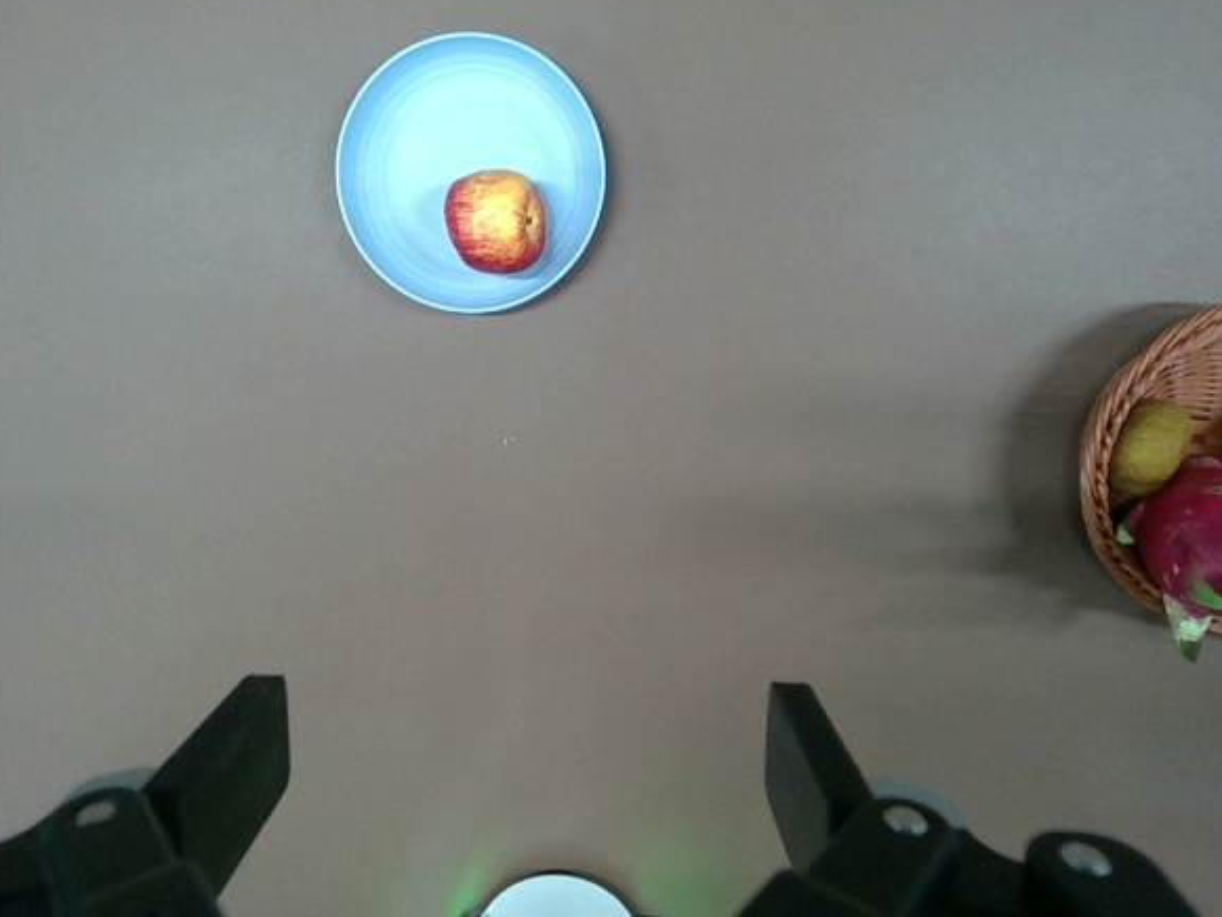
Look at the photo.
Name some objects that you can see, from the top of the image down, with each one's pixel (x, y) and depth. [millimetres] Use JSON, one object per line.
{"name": "blue plate", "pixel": [442, 108], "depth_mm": 606}
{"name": "red yellow apple", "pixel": [495, 219], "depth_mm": 554}
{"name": "yellow green fruit", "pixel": [1153, 440], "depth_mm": 567}

